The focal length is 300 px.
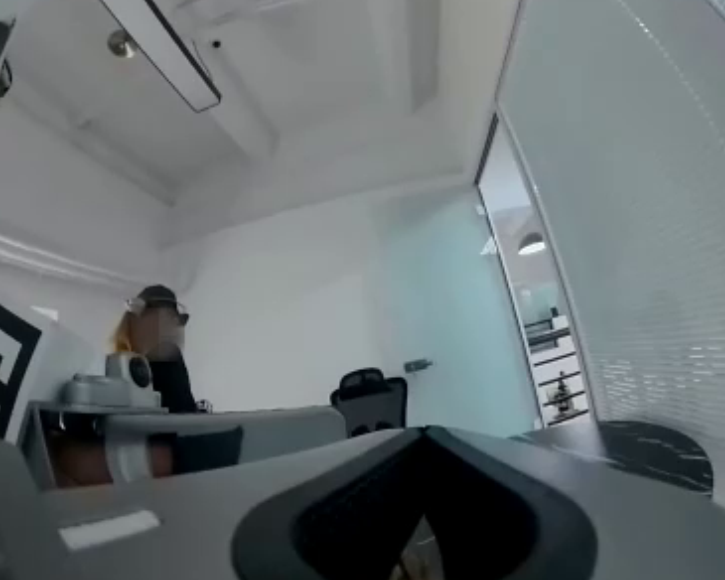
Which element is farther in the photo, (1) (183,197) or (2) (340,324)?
(1) (183,197)

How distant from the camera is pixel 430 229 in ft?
7.848

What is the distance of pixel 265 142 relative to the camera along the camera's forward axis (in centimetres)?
286.8

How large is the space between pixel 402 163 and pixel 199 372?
259.9 cm

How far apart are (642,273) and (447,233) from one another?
174.9cm

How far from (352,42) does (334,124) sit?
2.844 ft

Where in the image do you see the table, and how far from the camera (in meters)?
[658, 457], 0.469 meters

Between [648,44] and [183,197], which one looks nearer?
[648,44]

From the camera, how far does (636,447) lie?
56.1 centimetres

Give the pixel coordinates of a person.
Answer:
(159, 344)

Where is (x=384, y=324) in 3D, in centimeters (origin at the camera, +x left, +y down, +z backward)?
(-16.3, 26.9, -230.7)

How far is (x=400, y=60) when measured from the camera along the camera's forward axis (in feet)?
7.265

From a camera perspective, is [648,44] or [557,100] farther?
[557,100]

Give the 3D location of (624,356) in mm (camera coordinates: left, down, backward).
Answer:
(-938, 258, -813)

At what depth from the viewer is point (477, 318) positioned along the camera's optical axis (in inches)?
85.28

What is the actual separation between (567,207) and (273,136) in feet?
9.673

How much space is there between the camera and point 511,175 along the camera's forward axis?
216.3 centimetres

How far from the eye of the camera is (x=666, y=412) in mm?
604

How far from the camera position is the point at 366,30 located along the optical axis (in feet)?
6.704
